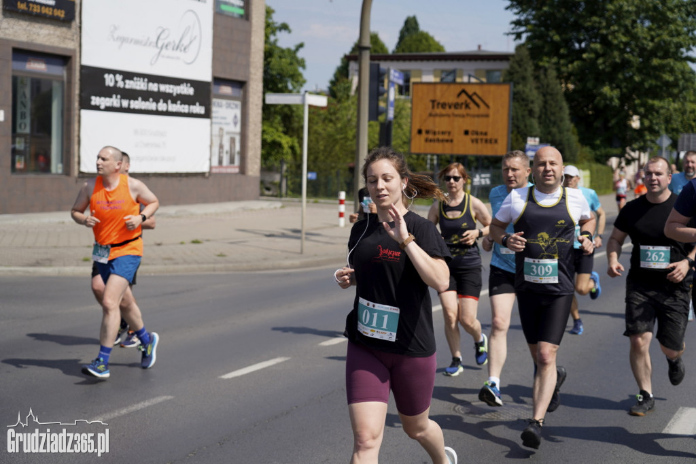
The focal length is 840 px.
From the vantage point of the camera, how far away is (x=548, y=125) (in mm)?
47500

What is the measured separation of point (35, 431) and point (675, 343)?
445 centimetres

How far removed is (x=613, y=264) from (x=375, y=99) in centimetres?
1156

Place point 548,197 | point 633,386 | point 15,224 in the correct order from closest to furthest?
point 548,197 → point 633,386 → point 15,224

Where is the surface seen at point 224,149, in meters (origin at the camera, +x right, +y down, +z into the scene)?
(-4.19, -2.80, 28.36)

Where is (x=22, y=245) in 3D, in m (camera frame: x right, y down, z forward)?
(-6.03, 0.25, 15.48)

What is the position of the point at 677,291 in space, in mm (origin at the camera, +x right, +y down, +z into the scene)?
(2354, 424, 5957)

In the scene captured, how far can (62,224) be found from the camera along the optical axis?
19.7 m

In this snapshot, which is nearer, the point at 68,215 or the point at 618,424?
the point at 618,424

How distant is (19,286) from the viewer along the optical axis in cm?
1149

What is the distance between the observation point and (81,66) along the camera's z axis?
22406 millimetres

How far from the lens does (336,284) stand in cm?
1278

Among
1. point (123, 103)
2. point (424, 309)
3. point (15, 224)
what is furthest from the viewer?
point (123, 103)

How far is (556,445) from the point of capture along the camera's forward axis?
541 centimetres

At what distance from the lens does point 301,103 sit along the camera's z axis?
15539mm

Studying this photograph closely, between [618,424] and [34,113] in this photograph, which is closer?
[618,424]

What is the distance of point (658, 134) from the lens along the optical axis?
5091cm

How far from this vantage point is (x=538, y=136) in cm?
4672

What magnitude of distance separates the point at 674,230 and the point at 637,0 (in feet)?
153

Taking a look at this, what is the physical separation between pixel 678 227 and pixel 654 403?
5.62ft

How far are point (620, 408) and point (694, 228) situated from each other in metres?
1.78

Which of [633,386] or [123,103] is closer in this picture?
[633,386]

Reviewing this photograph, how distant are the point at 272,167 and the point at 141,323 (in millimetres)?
35086
